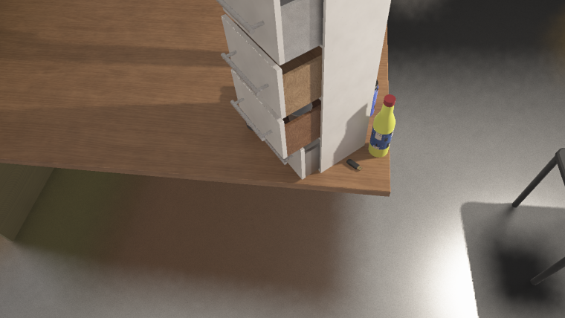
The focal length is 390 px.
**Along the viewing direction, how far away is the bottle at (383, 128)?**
1.08 m

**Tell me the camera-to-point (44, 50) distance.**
1.57 m

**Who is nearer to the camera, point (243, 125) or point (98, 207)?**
point (243, 125)

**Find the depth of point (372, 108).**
1.25 m

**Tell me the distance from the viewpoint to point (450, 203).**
1.95 m

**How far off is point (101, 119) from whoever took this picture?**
1.35 m

